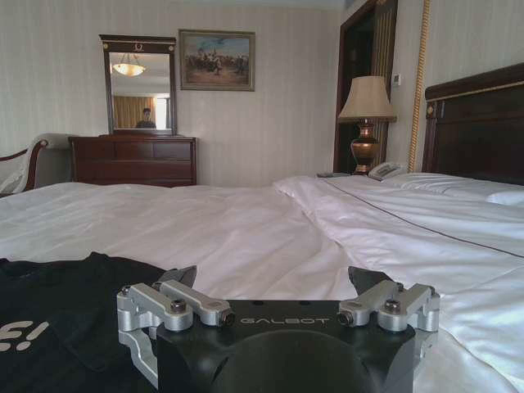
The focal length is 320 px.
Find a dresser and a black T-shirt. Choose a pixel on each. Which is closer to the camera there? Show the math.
Dresser: at (133, 160), depth ≈ 305.8 cm
Black T-shirt: at (49, 314), depth ≈ 44.4 cm
Depths: 44.4 < 305.8
Closer: black T-shirt
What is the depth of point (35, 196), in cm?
126.3
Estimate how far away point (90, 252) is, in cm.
67.1
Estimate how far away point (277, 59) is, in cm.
351.1
